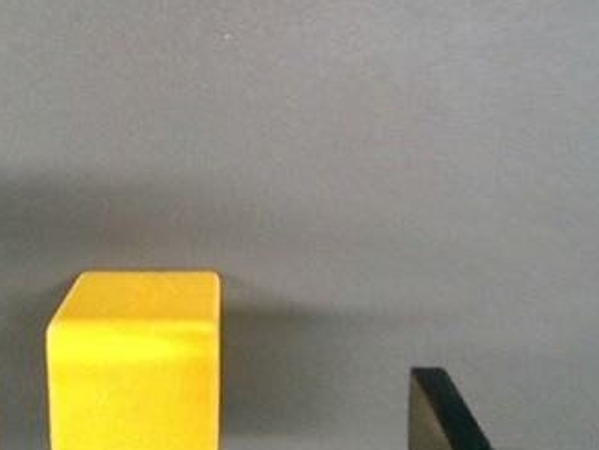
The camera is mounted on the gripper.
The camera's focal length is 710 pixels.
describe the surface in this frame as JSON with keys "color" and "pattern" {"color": "grey", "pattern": "plain"}
please estimate depth for pixel (x=153, y=386)
Measure in centimetres. No need to be exact. 20
How far from the camera would you say the block at (x=133, y=375) is (centimetres)? No need to be exact. 20
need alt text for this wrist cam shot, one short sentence A yellow block sits on a plain grey surface, with a dark-edged object at the lower right.
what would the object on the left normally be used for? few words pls Stacking or building, as a toy block
